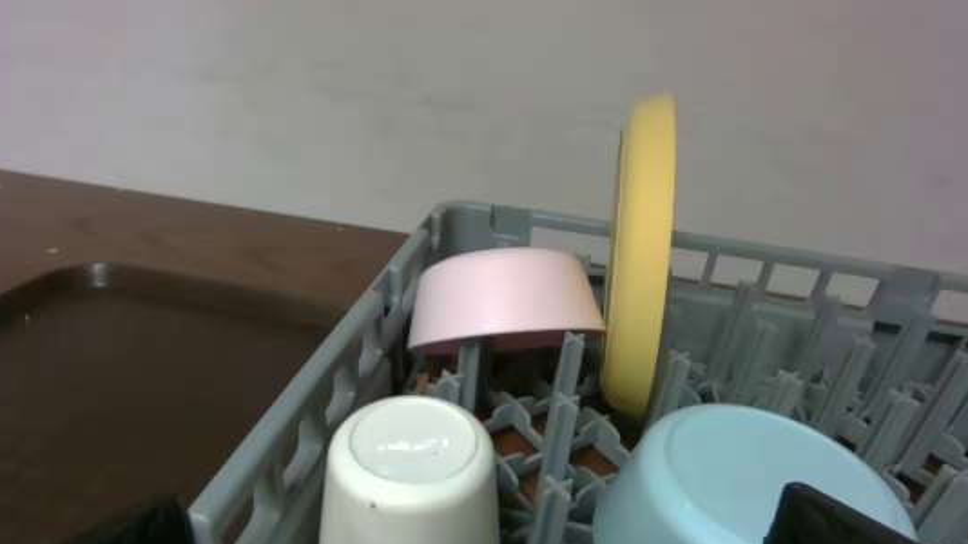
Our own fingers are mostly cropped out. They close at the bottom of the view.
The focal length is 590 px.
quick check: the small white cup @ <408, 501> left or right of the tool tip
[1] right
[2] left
2
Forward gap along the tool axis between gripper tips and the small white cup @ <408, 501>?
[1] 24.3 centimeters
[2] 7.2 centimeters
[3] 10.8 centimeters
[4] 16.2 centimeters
2
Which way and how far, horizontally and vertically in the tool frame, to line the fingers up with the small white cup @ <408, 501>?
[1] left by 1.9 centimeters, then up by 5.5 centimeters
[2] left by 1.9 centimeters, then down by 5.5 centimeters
2
